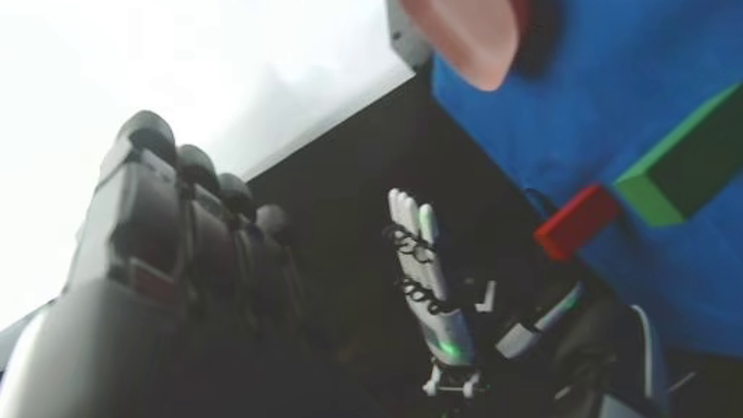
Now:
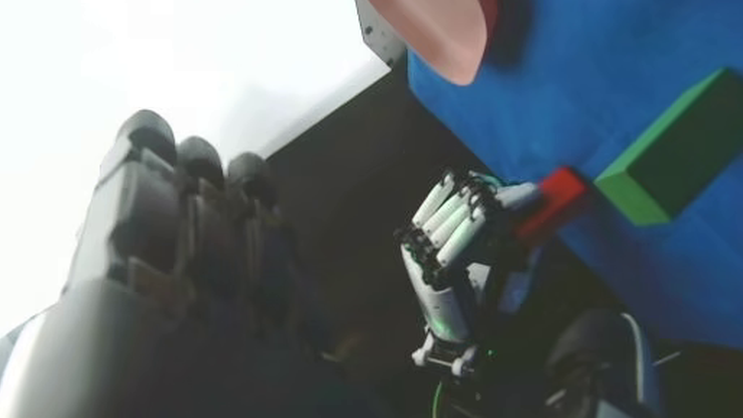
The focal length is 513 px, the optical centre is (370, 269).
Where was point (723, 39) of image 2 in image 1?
[742, 55]
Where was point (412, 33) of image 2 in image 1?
[442, 39]
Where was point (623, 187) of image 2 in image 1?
[641, 189]
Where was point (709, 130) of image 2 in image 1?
[724, 139]
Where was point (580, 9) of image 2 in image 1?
[608, 22]
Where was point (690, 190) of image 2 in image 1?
[704, 192]
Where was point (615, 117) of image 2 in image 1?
[634, 127]
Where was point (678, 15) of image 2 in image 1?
[701, 31]
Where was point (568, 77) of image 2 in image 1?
[592, 87]
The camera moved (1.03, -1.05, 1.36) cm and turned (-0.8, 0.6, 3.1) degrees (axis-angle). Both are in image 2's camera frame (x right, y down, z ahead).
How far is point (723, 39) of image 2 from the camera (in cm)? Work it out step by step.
In image 1: (742, 55)
Lens distortion: too large to triangulate
Depth by eye ≈ 17.4 cm
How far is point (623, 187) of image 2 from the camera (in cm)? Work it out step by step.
In image 1: (641, 189)
Lens distortion: too large to triangulate
Depth by eye ≈ 17.9 cm
